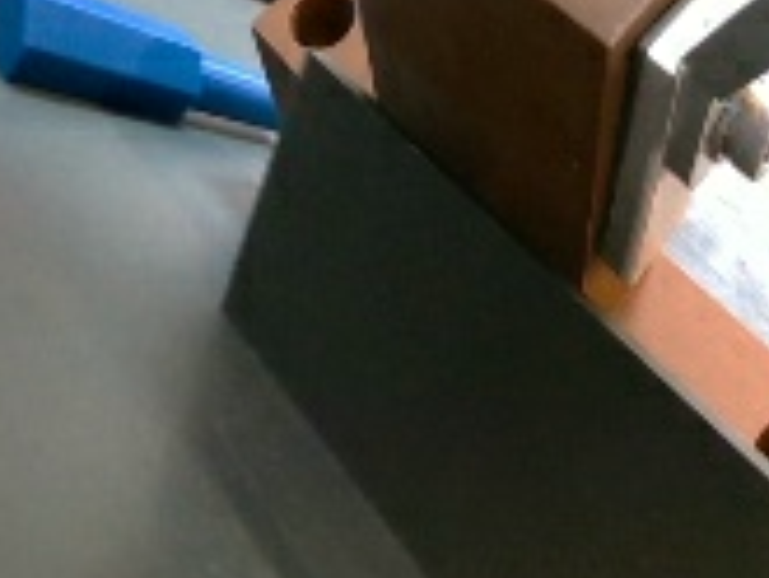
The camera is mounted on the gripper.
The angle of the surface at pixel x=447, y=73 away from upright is 40 degrees.
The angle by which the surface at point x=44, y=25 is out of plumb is 25 degrees.
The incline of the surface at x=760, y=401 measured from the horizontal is 49 degrees.
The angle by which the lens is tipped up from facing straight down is 70 degrees.
